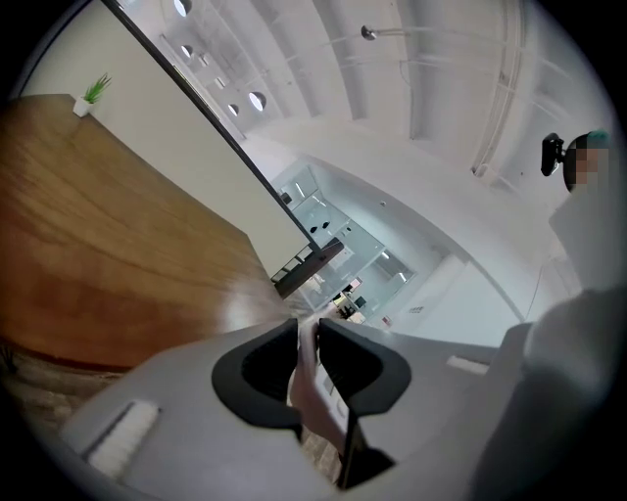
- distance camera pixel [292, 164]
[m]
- Roughly 3.23 m.
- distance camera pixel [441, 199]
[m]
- Roughly 1.40 m.
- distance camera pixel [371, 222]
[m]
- Roughly 3.65 m.
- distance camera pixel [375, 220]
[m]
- Roughly 3.61 m.
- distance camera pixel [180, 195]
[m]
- Roughly 0.41 m.
